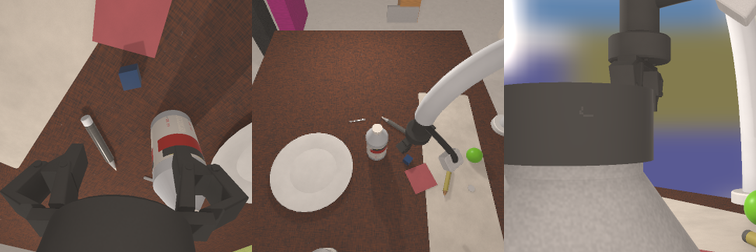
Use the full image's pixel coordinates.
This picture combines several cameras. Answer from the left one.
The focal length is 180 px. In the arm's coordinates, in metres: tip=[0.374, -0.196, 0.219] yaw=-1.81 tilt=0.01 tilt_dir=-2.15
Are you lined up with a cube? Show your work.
Cube: at (130, 77)
Going straight down, the gripper lands at: (136, 78)
Error right in the picture ≈ -0.008 m
Error up in the picture ≈ 0.002 m
Picture right, in the arm's axes = (cos(yaw), sin(yaw)) = (cos(-1.81), sin(-1.81)) = (-0.237, -0.972)
Picture up, in the arm's axes = (-sin(yaw), cos(yaw)) = (0.972, -0.237)
Move = error right × picture right + error up × picture up = -0.008 × (-0.237, -0.972) + 0.002 × (0.972, -0.237) = (0.004, 0.007) m
New position = tip + move = (0.374, -0.196) + (0.004, 0.007) = (0.378, -0.189) m
Length of the move = √(0.004² + 0.007²) = 0.008 m
Lined up (within 0.02 m)? 0.008 < 0.02, so yes
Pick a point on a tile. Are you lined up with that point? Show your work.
Tile: at (131, 25)
Going straight down, the gripper lands at: (136, 78)
Error right in the picture ≈ -0.007 m
Error up in the picture ≈ 0.058 m
Picture right, in the arm's axes = (cos(yaw), sin(yaw)) = (cos(-1.81), sin(-1.81)) = (-0.237, -0.972)
Picture up, in the arm's axes = (-sin(yaw), cos(yaw)) = (0.972, -0.237)
Move = error right × picture right + error up × picture up = -0.007 × (-0.237, -0.972) + 0.058 × (0.972, -0.237) = (0.058, -0.007) m
New position = tip + move = (0.374, -0.196) + (0.058, -0.007) = (0.432, -0.203) m
Length of the move = √(0.058² + (-0.007)²) = 0.058 m
Lined up (within 0.02 m)? 0.058 ≥ 0.02, so no
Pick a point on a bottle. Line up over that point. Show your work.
Bottle: at (163, 143)
Going straight down, the gripper lands at: (136, 78)
Error right in the picture ≈ 0.035 m
Error up in the picture ≈ -0.069 m
Picture right, in the arm's axes = (cos(yaw), sin(yaw)) = (cos(-1.81), sin(-1.81)) = (-0.237, -0.972)
Picture up, in the arm's axes = (-sin(yaw), cos(yaw)) = (0.972, -0.237)
Move = error right × picture right + error up × picture up = 0.035 × (-0.237, -0.972) + (-0.069) × (0.972, -0.237) = (-0.075, -0.018) m
New position = tip + move = (0.374, -0.196) + (-0.075, -0.018) = (0.299, -0.214) m
Length of the move = √((-0.075)² + (-0.018)²) = 0.077 m
Lined up before the move (within 0.02 m)? 0.077 ≥ 0.02, so no
